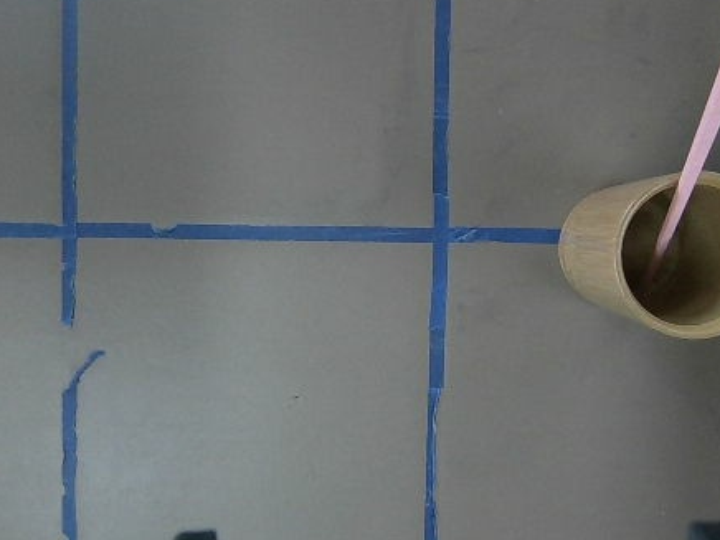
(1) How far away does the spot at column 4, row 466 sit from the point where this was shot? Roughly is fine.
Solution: 53 centimetres or so.
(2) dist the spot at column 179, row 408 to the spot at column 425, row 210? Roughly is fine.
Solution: It comes to 21 centimetres.
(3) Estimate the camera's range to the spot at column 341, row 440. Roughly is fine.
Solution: Roughly 51 centimetres from the viewpoint.
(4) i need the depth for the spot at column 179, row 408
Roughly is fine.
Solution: The depth is 52 centimetres.
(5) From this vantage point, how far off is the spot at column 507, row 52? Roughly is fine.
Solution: It's 49 centimetres away.
